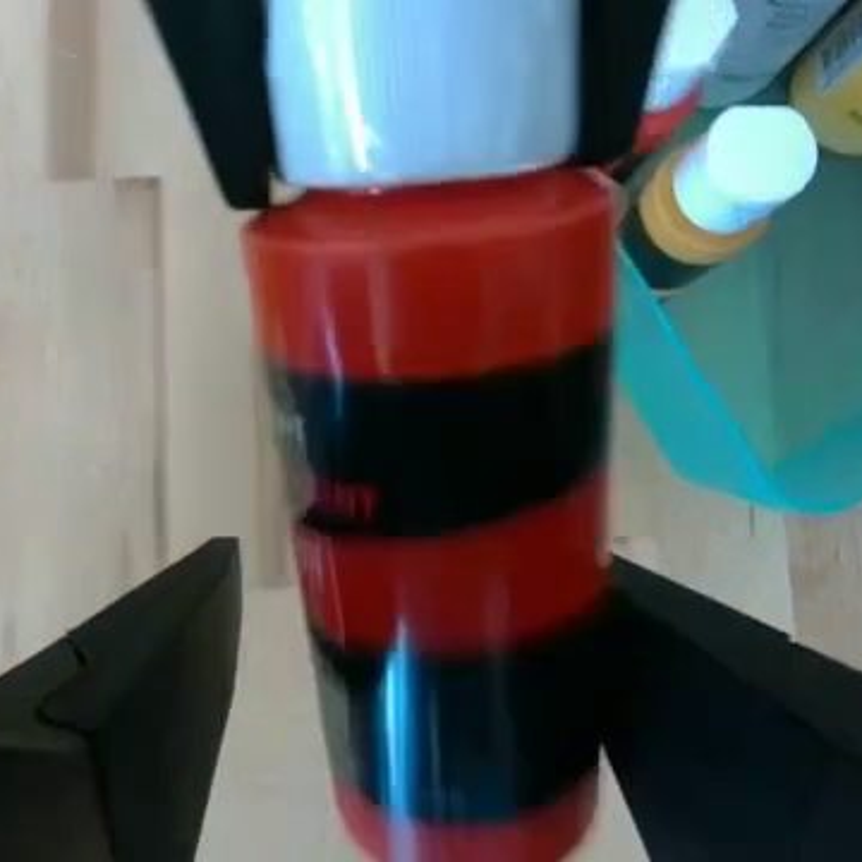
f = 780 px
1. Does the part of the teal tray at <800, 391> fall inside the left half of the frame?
No
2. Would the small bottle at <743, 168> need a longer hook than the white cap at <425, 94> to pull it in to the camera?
Yes
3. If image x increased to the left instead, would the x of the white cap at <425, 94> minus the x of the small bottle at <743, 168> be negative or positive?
Positive
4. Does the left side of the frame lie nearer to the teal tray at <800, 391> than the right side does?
No
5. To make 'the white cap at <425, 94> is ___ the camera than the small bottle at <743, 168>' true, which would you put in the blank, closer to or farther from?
Closer to
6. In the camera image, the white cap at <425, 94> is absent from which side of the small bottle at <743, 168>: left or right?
Right
